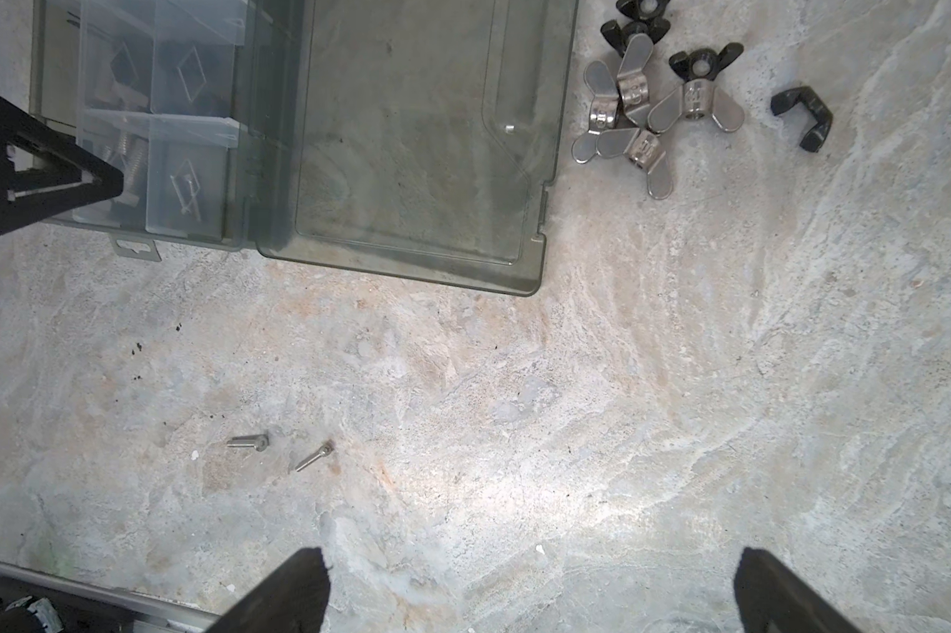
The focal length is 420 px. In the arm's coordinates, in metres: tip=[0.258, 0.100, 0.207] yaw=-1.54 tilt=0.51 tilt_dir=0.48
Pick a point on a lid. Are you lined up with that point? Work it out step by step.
Lid: pixel (438, 17)
Going straight down, the gripper lands at: (593, 403)
Error right in the picture ≈ -0.106 m
Error up in the picture ≈ 0.252 m
Picture right, in the arm's axes = (cos(yaw), sin(yaw)) = (cos(-1.54), sin(-1.54)) = (0.031, -1.000)
Picture up, in the arm's axes = (-sin(yaw), cos(yaw)) = (1.000, 0.031)
Move = error right × picture right + error up × picture up = -0.106 × (0.031, -1.000) + 0.252 × (1.000, 0.031) = (0.249, 0.114) m
Target = tip + move = (0.258, 0.100) + (0.249, 0.114) = (0.507, 0.214) m
Length of the move = √(0.249² + 0.114²) = 0.274 m
Lined up (within 0.02 m)? 0.274 ≥ 0.02, so no
